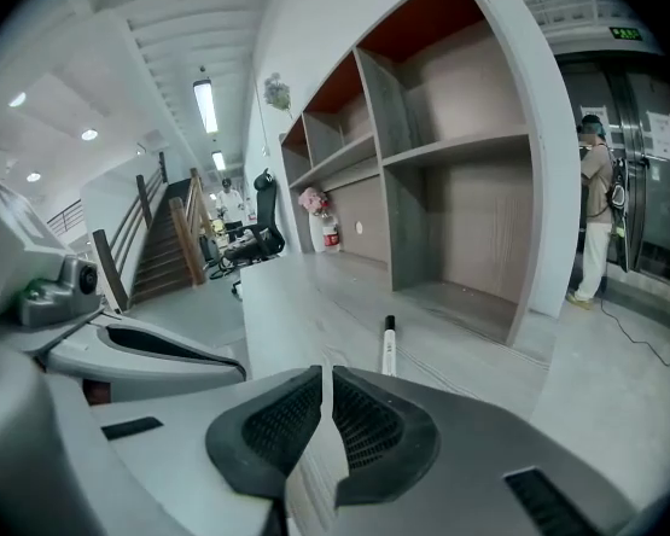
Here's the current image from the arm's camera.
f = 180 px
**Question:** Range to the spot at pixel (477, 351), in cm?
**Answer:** Somewhere near 20.2 cm.

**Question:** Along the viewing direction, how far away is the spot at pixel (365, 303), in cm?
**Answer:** Approximately 37.8 cm.

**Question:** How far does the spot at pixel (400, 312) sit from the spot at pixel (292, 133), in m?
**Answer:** 0.781 m or so.

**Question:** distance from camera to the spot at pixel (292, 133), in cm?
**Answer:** The depth is 65.6 cm.

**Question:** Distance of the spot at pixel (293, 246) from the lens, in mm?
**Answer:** Roughly 1707 mm.

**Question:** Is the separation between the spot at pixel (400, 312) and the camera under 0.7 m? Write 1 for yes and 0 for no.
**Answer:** 1

